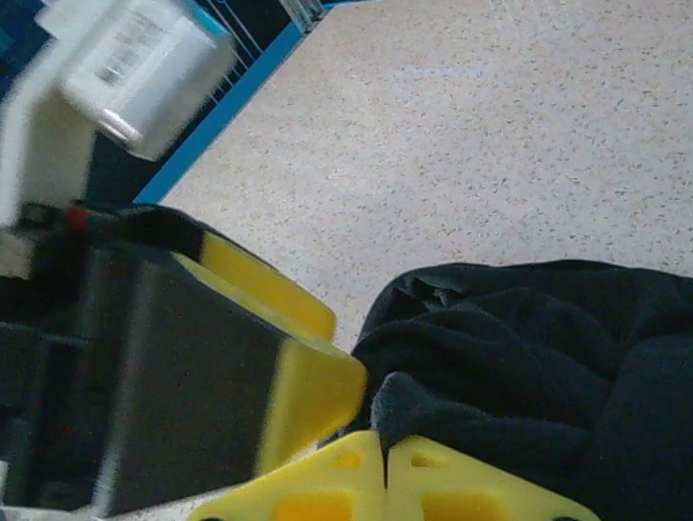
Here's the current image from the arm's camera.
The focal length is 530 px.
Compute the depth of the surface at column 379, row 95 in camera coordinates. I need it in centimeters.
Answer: Roughly 55.9 centimeters.
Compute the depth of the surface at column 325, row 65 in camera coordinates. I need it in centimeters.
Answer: Roughly 66.6 centimeters.
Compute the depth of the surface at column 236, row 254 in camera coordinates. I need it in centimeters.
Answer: Roughly 20.5 centimeters.
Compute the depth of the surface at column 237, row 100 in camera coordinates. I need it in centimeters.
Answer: Roughly 75.8 centimeters.
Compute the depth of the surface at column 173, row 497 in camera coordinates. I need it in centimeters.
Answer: Roughly 11.9 centimeters.
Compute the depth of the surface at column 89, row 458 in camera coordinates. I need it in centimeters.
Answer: Roughly 12.5 centimeters.
